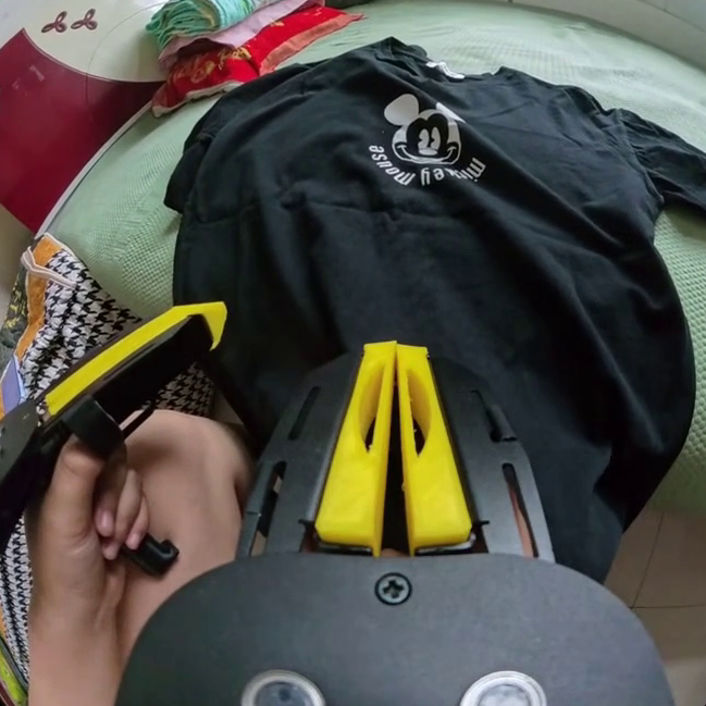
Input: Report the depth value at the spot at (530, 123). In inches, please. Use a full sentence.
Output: The range from the camera to the spot at (530, 123) is 10.5 in.
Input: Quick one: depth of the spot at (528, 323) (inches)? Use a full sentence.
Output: The spot at (528, 323) appears at a camera distance of 7.7 in.
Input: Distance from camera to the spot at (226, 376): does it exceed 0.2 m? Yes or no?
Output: Yes
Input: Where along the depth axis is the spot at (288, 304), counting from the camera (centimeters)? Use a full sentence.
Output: The distance from the camera to the spot at (288, 304) is 25.8 cm.
